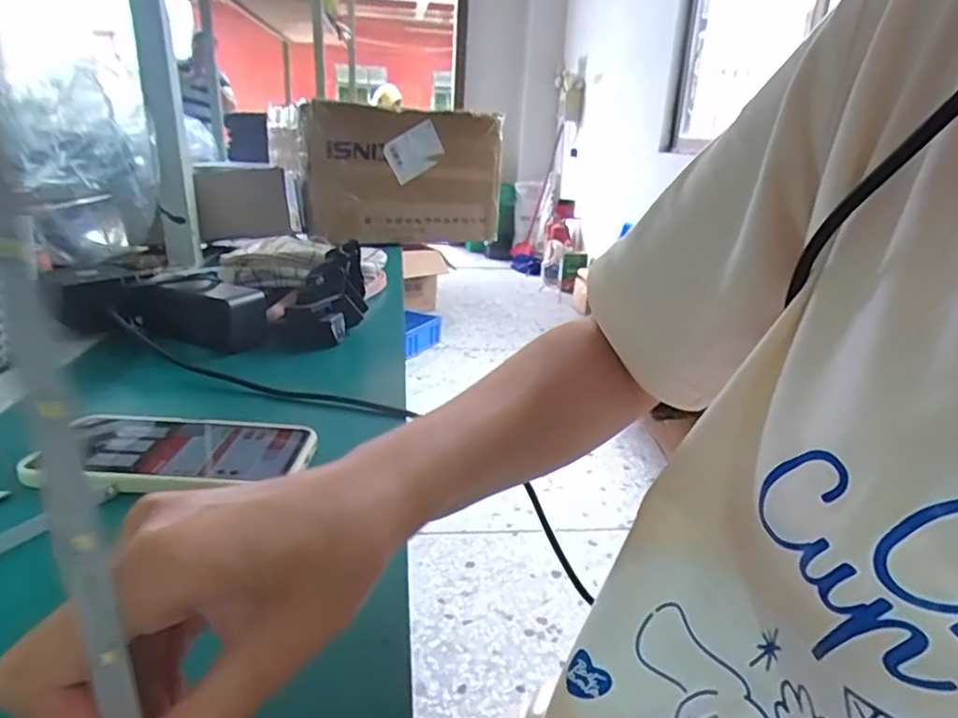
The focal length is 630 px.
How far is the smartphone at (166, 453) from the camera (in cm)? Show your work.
Edge pixels: (27, 455), (307, 466)
Real size parallel to the image plane ≈ 18.2 cm
Size in the image = √((307 − 27)² + (466 − 455)²) = 280 px
Distance = focal length × real size / size in the image = 630 × 18.2 / 280 = 41.0 cm
